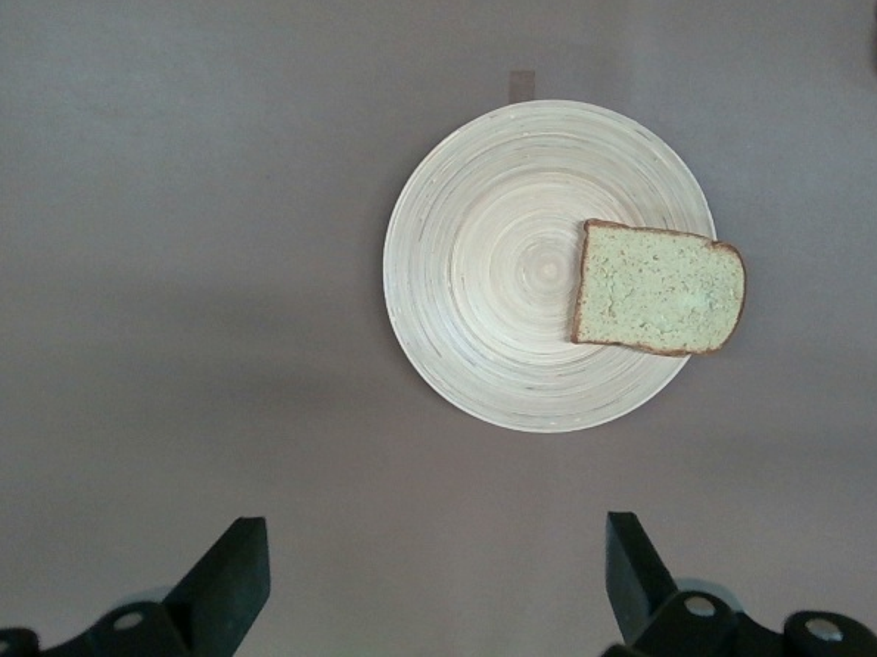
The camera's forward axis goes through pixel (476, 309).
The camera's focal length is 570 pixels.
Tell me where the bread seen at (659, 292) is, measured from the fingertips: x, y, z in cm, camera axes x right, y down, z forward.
(17.3, -7.8, 34.3)

